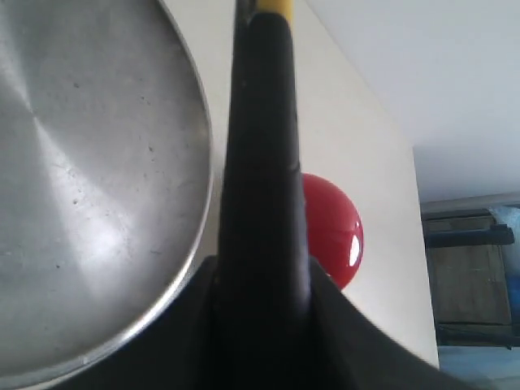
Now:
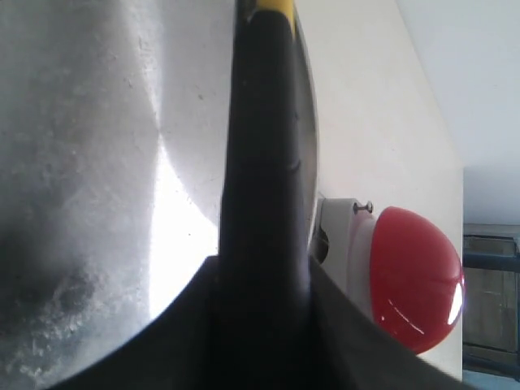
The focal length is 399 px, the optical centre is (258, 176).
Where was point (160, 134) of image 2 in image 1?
[34, 117]
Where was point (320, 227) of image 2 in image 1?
hidden
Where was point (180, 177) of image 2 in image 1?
[61, 154]
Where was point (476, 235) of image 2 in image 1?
[443, 211]
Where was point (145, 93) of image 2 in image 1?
[13, 84]
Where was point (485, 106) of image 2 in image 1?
[412, 84]
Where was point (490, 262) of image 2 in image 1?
[468, 238]
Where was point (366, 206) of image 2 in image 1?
hidden
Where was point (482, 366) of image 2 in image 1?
[475, 340]
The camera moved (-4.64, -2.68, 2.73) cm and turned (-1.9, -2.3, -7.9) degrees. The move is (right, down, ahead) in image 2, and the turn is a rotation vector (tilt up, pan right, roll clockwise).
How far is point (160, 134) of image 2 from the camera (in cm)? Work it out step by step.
Match in image 1: (34, 117)
Lens distortion: small
Without the rotation = (34, 117) rotated by (1.9, 2.3, 7.9) degrees = (64, 76)
Disparity in x = 64 - 160 = -96 px
Pixels from centre = 64 - 258 = -194 px
Depth = (focal length × move right - pixels from centre × move ahead) / disparity = (399 × (-4.64) - (-194) × 2.73) / (-96) = (-1851.36 - (-529.62)) / (-96) = -1321.74 / (-96) = 13.8 cm
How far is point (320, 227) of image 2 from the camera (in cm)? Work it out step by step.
Match in image 1: hidden, so can't triangulate
Estimated depth ≈ 25.1 cm
